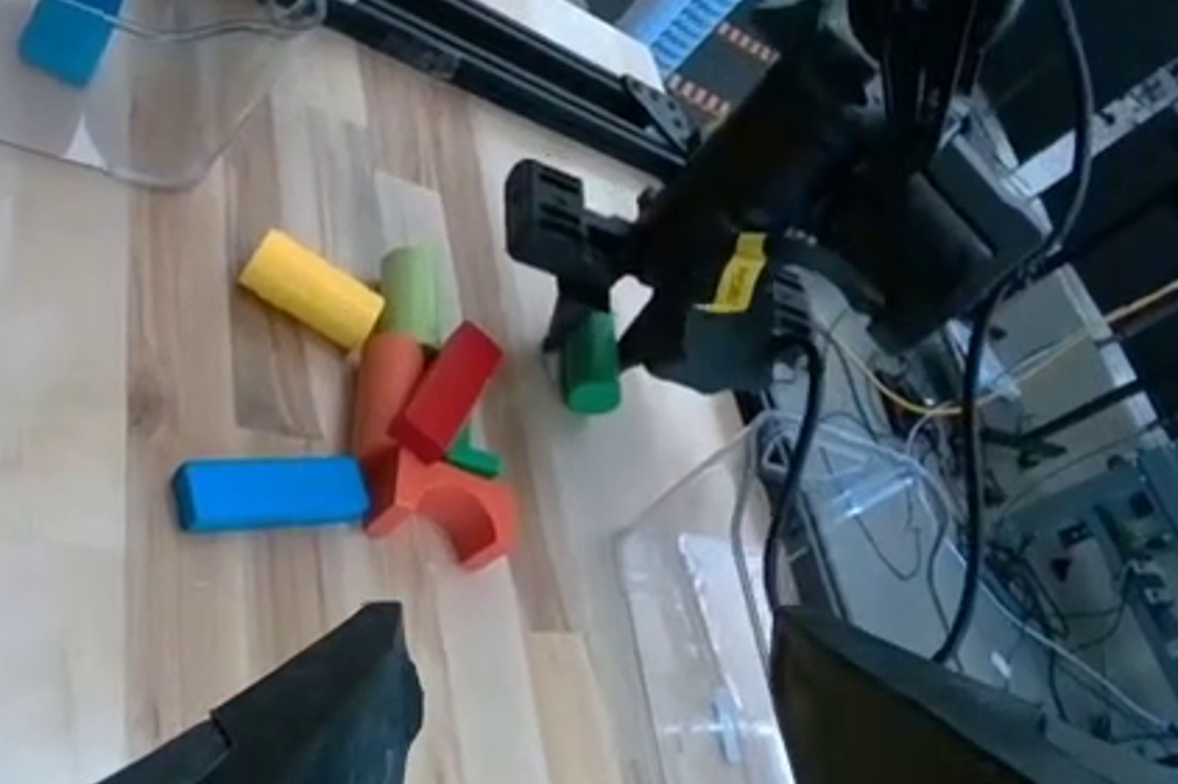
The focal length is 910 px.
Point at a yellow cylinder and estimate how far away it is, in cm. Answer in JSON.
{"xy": [291, 277], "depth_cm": 39.9}
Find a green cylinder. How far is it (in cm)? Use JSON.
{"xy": [408, 263], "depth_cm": 44.8}
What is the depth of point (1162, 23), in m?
2.632
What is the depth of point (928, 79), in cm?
35.5
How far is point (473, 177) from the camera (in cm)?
55.8
